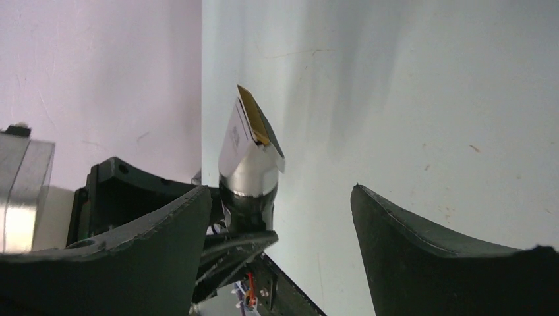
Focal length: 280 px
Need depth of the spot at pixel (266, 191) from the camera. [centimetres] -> About 18.2 cm.
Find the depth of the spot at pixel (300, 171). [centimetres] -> 36.1 cm from the camera.
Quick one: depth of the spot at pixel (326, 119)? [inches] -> It's roughly 12.3 in from the lens.
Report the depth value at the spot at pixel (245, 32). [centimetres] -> 43.9 cm from the camera.
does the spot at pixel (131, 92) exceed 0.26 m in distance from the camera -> yep
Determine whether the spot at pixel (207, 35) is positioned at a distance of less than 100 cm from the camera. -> yep
